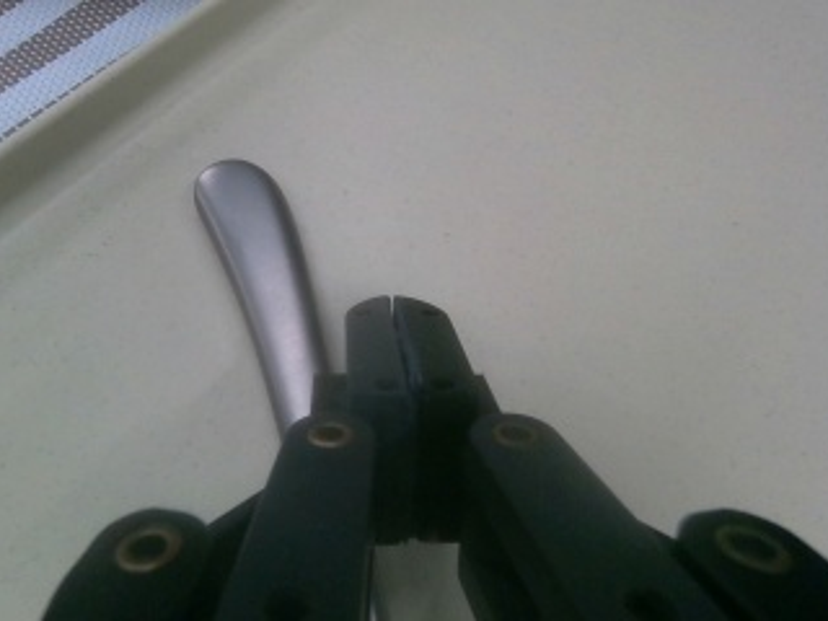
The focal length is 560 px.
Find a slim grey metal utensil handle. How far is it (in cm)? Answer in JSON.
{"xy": [239, 197], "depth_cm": 12.7}
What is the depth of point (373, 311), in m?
0.096
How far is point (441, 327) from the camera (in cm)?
9.0
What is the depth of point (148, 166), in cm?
12.9
